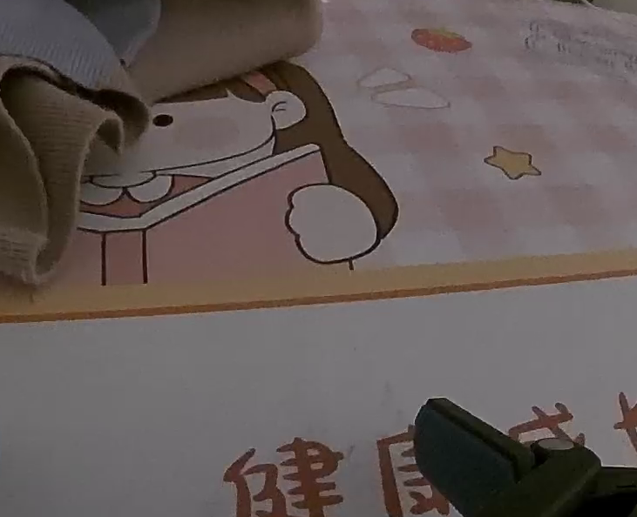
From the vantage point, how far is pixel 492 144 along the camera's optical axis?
288 millimetres

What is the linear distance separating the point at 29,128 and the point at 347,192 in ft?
0.393

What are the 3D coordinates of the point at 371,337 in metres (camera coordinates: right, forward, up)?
(0.016, 0.195, -0.023)

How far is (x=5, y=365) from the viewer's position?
17.2 cm

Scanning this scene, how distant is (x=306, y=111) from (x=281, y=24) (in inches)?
2.35

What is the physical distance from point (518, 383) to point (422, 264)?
0.184 ft

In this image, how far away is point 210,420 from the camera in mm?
167

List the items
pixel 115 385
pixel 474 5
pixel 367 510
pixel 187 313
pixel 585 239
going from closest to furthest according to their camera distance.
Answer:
pixel 367 510 < pixel 115 385 < pixel 187 313 < pixel 585 239 < pixel 474 5

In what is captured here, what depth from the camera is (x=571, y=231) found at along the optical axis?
0.800 ft

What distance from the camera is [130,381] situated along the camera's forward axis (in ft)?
0.569

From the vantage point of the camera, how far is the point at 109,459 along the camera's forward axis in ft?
0.504

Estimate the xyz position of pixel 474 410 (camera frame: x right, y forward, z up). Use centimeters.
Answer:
(4.5, 17.7, -4.2)

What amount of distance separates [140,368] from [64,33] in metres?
0.153

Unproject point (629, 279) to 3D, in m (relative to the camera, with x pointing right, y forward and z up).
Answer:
(0.118, 0.225, -0.008)

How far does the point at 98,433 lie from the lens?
6.25 inches

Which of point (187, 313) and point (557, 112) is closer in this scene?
point (187, 313)

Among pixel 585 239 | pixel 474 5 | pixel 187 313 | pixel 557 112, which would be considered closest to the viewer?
pixel 187 313

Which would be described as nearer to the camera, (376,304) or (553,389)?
(553,389)

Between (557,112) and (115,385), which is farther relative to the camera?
(557,112)

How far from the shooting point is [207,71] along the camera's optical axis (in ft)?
0.997

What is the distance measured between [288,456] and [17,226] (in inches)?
4.44

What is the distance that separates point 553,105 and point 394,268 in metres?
0.171

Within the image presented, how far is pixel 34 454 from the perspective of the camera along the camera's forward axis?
15.1cm
